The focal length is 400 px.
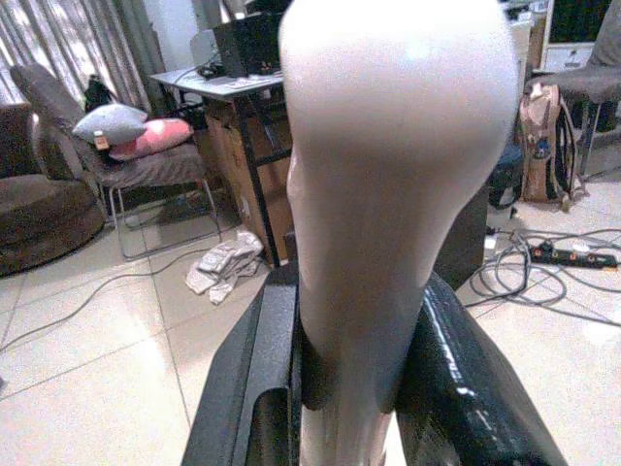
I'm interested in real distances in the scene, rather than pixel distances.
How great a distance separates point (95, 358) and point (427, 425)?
1.287 meters

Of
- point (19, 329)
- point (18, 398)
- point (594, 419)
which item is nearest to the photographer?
point (594, 419)

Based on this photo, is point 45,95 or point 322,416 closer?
point 322,416

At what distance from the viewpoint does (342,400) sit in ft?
0.241

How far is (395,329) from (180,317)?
4.148 ft

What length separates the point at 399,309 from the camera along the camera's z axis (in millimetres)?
60

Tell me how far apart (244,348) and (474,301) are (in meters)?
1.145

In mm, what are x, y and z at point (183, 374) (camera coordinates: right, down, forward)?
(-343, 362, 1031)

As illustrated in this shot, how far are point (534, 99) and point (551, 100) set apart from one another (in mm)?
55

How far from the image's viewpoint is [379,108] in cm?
5.6

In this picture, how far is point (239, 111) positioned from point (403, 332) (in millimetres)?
1038

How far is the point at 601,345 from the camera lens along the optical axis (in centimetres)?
92.6

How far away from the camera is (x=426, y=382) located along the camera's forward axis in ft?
0.204

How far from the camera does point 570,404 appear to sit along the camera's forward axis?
82.1 cm

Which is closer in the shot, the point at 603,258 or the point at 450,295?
the point at 450,295

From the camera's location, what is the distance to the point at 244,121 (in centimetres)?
103.7

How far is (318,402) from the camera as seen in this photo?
7.7cm

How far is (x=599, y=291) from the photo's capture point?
3.498 ft

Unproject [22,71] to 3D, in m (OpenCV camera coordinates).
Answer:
(-0.997, -0.561, 1.337)

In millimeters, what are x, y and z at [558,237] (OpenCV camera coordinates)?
(793, 6, 1283)

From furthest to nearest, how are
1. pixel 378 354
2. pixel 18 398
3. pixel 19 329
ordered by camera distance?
1. pixel 19 329
2. pixel 18 398
3. pixel 378 354

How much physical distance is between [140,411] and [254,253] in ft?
1.901

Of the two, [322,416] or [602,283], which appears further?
[602,283]
